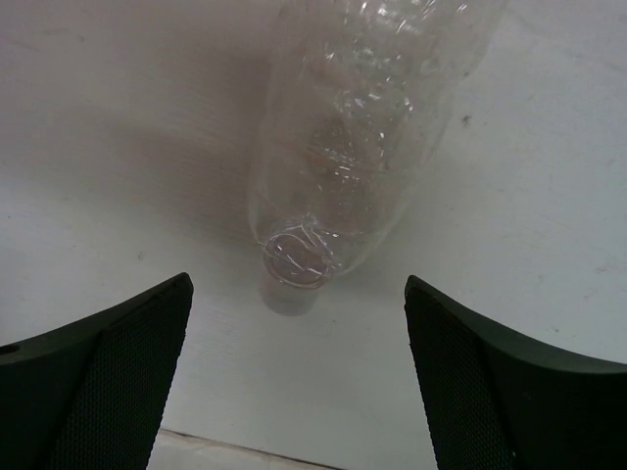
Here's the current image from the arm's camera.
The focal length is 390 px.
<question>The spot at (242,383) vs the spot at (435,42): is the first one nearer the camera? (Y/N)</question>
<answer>N</answer>
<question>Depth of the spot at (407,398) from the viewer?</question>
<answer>30.6 cm</answer>
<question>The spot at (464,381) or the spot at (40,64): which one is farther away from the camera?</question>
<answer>the spot at (40,64)</answer>
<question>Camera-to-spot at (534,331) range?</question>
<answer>25.5 cm</answer>
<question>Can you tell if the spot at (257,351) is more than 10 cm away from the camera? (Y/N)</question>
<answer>Y</answer>
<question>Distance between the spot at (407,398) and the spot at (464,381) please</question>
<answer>24.0 cm</answer>
